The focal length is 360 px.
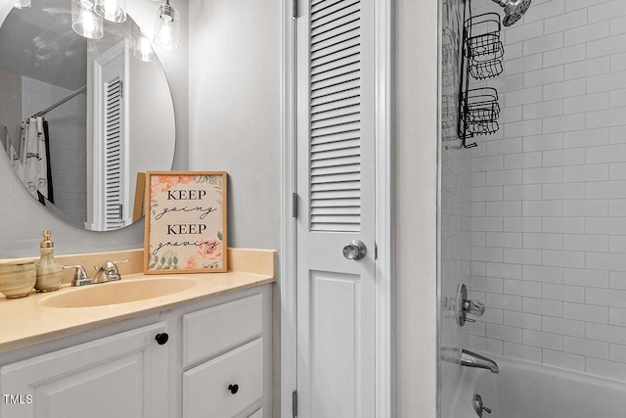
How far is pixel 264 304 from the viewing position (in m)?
1.44

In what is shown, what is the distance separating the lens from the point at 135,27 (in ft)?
5.30

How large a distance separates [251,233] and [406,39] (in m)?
0.95

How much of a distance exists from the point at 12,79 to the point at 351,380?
1.58 metres

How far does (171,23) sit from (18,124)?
0.78m

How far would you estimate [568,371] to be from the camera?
1.69m

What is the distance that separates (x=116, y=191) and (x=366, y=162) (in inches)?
41.2

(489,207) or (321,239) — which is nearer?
(321,239)

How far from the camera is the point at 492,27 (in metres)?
1.80

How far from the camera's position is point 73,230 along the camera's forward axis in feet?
4.59

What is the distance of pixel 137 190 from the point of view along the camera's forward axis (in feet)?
5.26

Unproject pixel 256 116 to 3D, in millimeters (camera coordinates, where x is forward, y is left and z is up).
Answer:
(1558, 240, 393)

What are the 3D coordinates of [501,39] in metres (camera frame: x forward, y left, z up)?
(1.84, -0.95, 0.85)

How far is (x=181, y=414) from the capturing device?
111 cm

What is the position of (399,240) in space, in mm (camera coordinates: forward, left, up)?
(1199, -285, -103)

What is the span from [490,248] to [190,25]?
6.18ft

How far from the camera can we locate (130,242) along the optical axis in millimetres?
1599

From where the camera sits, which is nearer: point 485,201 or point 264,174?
point 264,174

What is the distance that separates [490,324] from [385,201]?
109 centimetres

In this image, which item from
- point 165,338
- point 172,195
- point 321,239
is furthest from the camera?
point 172,195

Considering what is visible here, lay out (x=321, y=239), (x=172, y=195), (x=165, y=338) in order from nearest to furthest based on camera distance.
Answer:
1. (x=165, y=338)
2. (x=321, y=239)
3. (x=172, y=195)

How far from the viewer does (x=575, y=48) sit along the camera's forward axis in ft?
5.65

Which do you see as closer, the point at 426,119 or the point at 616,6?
the point at 426,119
